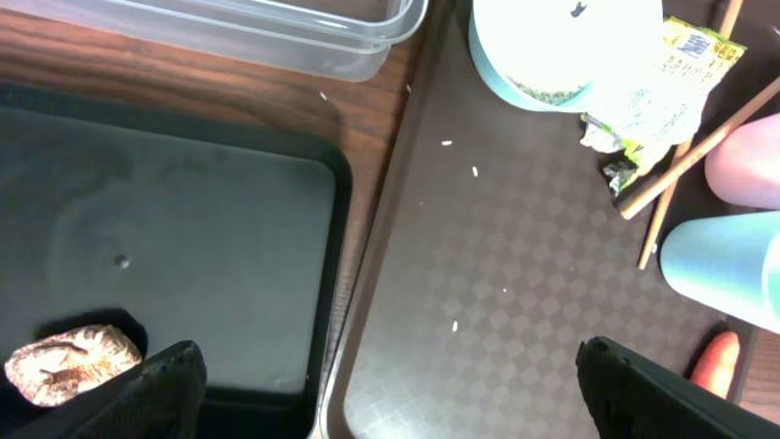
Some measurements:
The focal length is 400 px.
- Tell me the gap between the fingertips and the shallow black tray at (174, 212). Answer in inches. Format: JSON
- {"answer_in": 8.3}
